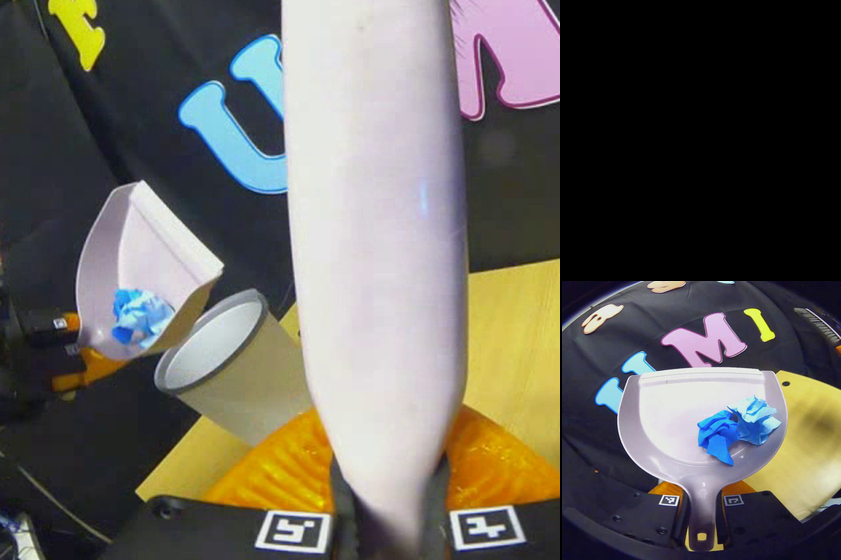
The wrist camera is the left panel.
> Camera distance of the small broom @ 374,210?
7.7 centimeters
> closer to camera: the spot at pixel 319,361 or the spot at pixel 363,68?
The spot at pixel 363,68
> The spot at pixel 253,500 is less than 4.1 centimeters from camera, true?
No
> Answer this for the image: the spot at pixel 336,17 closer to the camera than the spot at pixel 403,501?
Yes
